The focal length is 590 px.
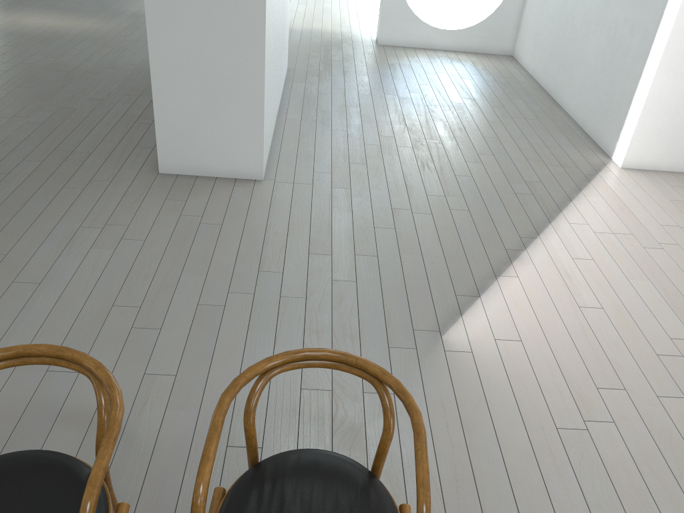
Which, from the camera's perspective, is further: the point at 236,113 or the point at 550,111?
the point at 550,111

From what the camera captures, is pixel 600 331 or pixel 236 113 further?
pixel 236 113

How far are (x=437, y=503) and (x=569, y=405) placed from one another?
81 centimetres

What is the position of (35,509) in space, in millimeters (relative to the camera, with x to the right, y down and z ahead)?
(-736, 649, 1421)

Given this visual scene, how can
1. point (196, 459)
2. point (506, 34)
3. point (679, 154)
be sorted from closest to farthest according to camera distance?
1. point (196, 459)
2. point (679, 154)
3. point (506, 34)

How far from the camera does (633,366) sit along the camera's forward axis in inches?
109

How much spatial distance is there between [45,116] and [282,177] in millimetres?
2069

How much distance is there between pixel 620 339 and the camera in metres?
2.93

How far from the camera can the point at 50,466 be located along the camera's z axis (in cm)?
152

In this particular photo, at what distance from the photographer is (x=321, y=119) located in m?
5.13

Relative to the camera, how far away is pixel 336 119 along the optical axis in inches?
203

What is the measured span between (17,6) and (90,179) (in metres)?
5.20

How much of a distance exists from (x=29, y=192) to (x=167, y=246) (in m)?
1.09

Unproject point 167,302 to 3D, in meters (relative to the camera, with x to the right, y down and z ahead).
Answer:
(-0.85, 0.31, 2.87)

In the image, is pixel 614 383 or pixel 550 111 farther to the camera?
pixel 550 111

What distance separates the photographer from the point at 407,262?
3.35m

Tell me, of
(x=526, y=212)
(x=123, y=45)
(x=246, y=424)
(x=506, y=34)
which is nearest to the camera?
(x=246, y=424)

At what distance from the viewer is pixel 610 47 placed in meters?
5.06

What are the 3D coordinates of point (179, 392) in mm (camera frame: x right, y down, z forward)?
(-660, 624, 2402)

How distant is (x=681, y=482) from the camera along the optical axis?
2.24m

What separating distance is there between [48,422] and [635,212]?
378cm

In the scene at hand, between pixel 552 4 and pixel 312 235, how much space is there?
4.55 metres

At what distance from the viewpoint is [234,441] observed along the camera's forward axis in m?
2.22
